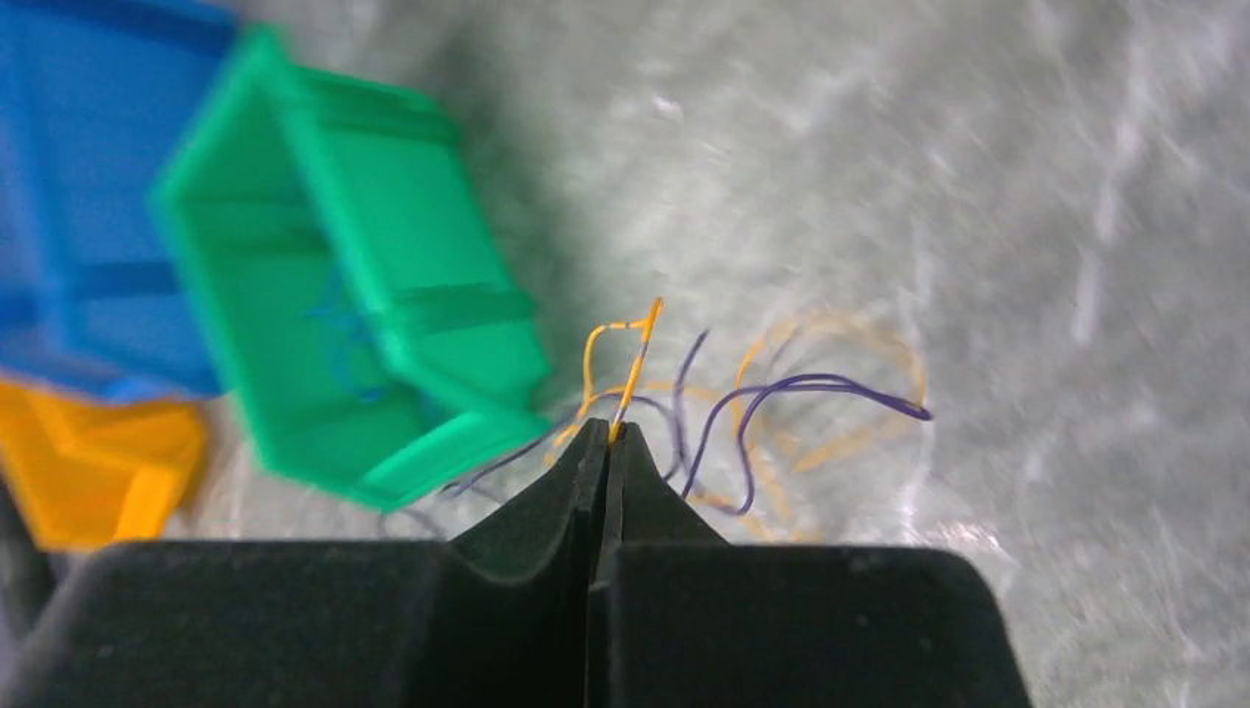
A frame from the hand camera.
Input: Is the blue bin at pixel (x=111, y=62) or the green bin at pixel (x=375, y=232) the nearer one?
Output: the green bin
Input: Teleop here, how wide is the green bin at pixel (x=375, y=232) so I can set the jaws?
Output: 133 millimeters
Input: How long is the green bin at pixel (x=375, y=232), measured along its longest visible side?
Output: 193 millimeters
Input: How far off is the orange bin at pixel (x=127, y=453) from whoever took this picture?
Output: 422 millimeters
